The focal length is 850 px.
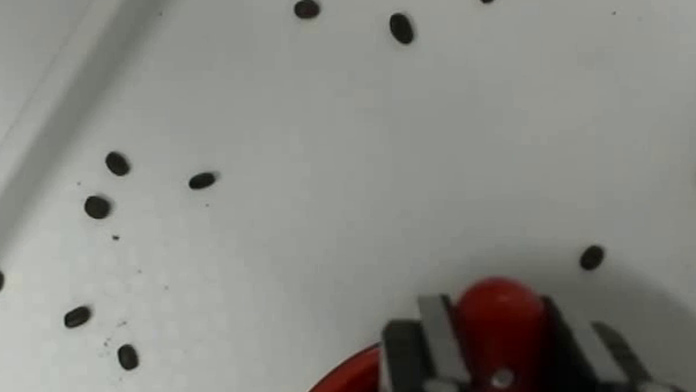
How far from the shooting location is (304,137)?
0.37 m

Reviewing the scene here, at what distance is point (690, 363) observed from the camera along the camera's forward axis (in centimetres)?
35.2

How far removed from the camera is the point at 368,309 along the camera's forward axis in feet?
1.20

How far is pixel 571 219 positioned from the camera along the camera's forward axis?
35.6cm

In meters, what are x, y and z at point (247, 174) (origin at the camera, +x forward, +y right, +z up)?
(0.370, -0.044, 0.009)

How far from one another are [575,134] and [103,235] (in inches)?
8.22

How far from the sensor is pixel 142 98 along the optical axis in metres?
0.37

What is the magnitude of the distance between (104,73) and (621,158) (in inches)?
8.74

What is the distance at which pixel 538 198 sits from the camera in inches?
14.08

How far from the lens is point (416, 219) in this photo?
363 mm

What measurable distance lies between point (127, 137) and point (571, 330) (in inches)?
10.50

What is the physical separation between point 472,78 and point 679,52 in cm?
8.3

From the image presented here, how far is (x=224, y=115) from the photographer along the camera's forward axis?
0.37 meters

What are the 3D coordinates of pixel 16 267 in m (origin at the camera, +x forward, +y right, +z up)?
(0.382, -0.151, -0.033)

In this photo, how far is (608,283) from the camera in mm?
355

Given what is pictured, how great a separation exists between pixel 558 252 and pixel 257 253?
0.13 metres

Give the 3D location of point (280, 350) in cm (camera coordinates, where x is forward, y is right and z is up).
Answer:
(36.9, -3.0, -6.8)

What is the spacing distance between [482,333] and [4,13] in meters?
0.30
